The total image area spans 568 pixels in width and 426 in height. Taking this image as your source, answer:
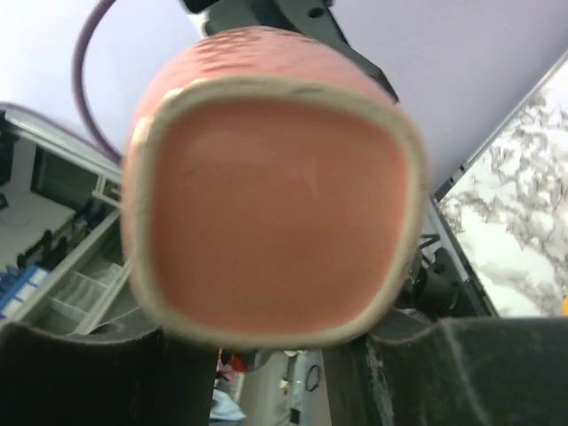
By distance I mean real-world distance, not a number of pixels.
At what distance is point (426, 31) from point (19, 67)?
769mm

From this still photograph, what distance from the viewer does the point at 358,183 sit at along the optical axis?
0.068 metres

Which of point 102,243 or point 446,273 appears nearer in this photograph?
point 446,273

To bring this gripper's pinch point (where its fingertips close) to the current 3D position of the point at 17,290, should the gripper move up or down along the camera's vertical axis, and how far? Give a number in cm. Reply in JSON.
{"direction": "down", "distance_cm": 47.4}

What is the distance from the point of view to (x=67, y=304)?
2.227 metres

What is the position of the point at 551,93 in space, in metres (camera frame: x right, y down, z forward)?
(0.402, -0.184, 0.521)

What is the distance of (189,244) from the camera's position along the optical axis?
0.214 feet

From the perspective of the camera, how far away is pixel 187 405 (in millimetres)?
74

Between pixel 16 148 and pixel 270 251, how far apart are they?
133.19 inches

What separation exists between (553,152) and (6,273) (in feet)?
9.684

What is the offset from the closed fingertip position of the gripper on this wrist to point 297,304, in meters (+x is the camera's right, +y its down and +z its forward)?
(0.008, -0.001, -0.078)

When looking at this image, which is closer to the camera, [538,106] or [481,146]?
[538,106]

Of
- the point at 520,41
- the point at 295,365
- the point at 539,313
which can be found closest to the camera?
the point at 539,313

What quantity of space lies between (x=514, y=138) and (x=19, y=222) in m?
3.173

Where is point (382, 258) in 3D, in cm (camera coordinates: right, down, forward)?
(2.0, 0.9, 7.2)

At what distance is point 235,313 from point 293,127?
0.124 ft

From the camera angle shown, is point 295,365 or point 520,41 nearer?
point 520,41

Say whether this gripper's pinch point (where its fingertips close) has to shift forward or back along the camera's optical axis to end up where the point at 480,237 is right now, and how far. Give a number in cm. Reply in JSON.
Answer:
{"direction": "forward", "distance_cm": 37.3}

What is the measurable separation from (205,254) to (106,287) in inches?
104.20

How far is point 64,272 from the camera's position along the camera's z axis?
2.351 meters

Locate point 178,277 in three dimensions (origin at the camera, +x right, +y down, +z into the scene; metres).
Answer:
(-0.020, 0.012, 0.065)

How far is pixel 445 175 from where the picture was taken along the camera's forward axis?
0.714 metres

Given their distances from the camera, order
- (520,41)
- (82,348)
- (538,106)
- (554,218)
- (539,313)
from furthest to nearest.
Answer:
1. (520,41)
2. (538,106)
3. (554,218)
4. (539,313)
5. (82,348)

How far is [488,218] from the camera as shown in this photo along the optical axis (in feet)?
1.720

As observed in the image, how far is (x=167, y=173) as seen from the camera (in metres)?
0.062

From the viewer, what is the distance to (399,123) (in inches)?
2.48

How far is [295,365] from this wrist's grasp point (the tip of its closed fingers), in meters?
0.877
